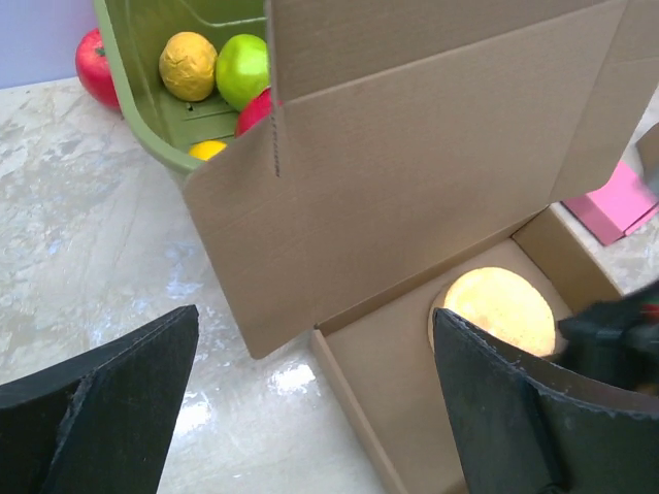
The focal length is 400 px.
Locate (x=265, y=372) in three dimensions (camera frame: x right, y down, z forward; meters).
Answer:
(-0.056, 0.109, 0.349)

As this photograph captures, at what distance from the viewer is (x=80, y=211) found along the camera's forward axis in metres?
0.388

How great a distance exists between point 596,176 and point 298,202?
301mm

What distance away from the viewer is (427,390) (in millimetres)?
358

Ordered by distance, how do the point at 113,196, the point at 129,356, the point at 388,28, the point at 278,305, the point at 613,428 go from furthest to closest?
the point at 113,196 → the point at 278,305 → the point at 388,28 → the point at 129,356 → the point at 613,428

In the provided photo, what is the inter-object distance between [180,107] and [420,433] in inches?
15.46

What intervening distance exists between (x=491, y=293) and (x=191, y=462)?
0.944ft

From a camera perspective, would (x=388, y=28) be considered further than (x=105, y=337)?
No

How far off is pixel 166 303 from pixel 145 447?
274 mm

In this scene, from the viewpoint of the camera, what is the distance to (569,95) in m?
0.284

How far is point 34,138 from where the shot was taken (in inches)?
16.33

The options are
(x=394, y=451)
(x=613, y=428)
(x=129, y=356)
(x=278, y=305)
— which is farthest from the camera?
(x=394, y=451)

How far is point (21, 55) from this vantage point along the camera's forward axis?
0.419m

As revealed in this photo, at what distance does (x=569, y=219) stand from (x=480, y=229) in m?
0.183

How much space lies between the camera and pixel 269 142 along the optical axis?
183 mm

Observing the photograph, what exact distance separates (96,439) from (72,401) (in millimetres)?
13

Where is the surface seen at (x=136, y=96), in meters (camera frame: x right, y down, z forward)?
(-0.129, -0.101, 0.269)

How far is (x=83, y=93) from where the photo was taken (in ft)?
1.459

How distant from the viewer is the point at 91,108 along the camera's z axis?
0.438 metres

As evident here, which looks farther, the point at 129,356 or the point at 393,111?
the point at 393,111

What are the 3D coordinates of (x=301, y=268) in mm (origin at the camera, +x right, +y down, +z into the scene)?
(-17, 14, 253)

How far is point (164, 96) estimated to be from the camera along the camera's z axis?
418mm
